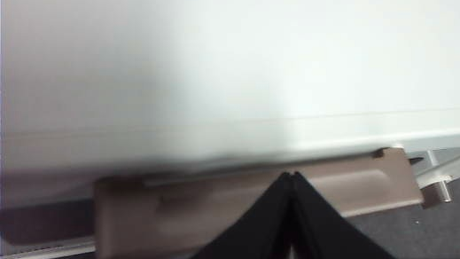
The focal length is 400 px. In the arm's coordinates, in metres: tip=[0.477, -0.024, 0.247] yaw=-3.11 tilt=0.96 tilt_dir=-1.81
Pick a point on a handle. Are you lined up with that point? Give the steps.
Handle: at (206, 209)
Spot straight below the gripper: (268, 223)
Error right in the image ≈ -0.021 m
Error up in the image ≈ 0.006 m
Image right, in the arm's axes = (cos(yaw), sin(yaw)) = (cos(-3.11), sin(-3.11)) = (-1.000, -0.032)
Image up, in the arm's axes = (-sin(yaw), cos(yaw)) = (0.032, -1.000)
Move = error right · image right + error up · image up = -0.021 · (-1.000, -0.032) + 0.006 · (0.032, -1.000) = (0.021, -0.005) m
Target = tip + move = (0.477, -0.024) + (0.021, -0.005) = (0.498, -0.029) m
Length of the move = √(0.021² + (-0.005)²) = 0.022 m
Lined up (within 0.02 m)? 0.022 ≥ 0.02, so no
